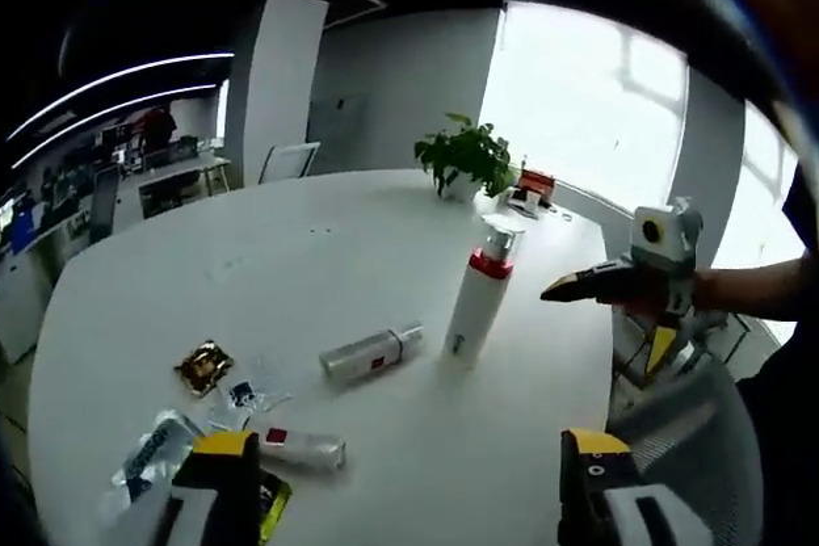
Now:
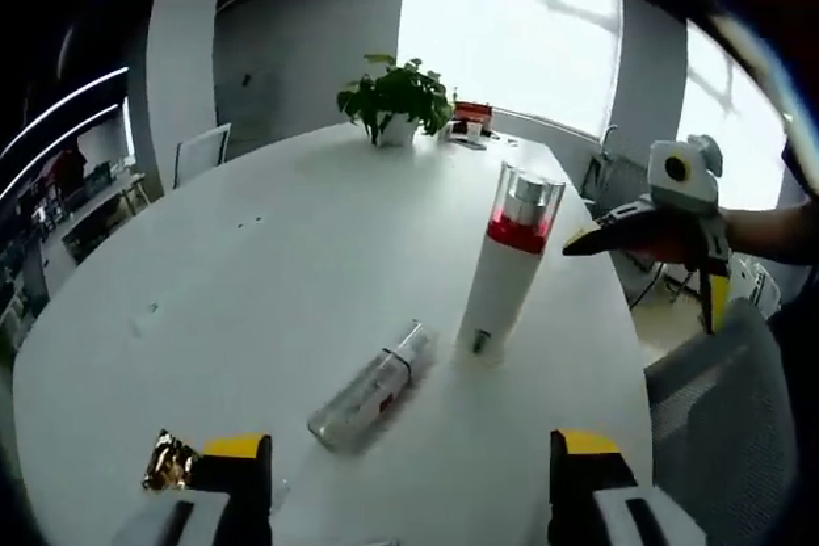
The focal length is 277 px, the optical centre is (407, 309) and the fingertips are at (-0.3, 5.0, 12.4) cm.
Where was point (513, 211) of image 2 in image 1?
[488, 250]
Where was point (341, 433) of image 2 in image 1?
[343, 372]
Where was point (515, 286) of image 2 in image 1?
[485, 305]
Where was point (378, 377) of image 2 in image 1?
[378, 345]
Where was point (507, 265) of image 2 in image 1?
[480, 287]
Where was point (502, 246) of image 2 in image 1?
[478, 272]
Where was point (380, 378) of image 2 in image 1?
[379, 345]
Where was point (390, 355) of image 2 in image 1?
[392, 335]
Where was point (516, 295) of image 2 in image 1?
[486, 313]
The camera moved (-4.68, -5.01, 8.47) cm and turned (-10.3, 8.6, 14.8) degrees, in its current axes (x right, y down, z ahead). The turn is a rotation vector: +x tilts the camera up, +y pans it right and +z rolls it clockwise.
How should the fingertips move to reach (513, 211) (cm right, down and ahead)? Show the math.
In image 1: (488, 250)
Lens distortion: too large to triangulate
Estimated depth ≈ 14.5 cm
Right of the camera ≈ 6.1 cm
Down from the camera ≈ -5.7 cm
From the fingertips = (right, down, depth) - fingertips = (6.1, -5.7, 14.5) - (-0.3, 5.0, 12.4) = (6.4, -10.7, 2.1) cm
Between the fingers? no
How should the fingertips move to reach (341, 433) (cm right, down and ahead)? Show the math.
In image 1: (343, 372)
Lens distortion: too large to triangulate
Estimated depth ≈ 16.3 cm
Right of the camera ≈ -4.3 cm
Down from the camera ≈ 8.0 cm
From the fingertips = (right, down, depth) - fingertips = (-4.3, 8.0, 16.3) - (-0.3, 5.0, 12.4) = (-4.0, 3.0, 3.9) cm
Between the fingers? no
